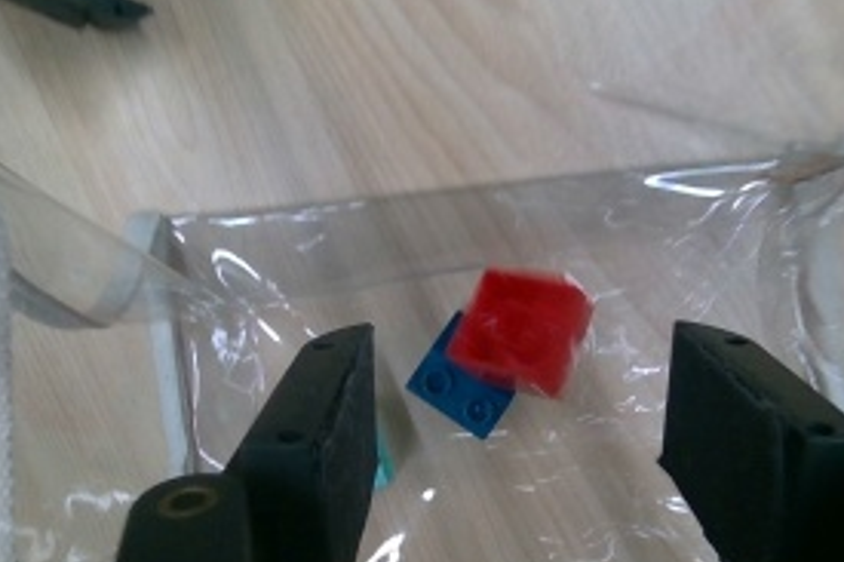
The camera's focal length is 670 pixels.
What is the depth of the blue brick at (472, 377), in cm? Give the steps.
Real size ≈ 3.1 cm
Opposite edges: (431, 349), (509, 404)
Apparent size = √((509 - 431)² + (404 - 349)²) = 95 px
Distance = focal length · real size / apparent size = 670 · 3.1 / 95 = 21.9 cm
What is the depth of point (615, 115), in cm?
24.4
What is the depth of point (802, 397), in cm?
7.7
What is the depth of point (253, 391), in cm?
24.3
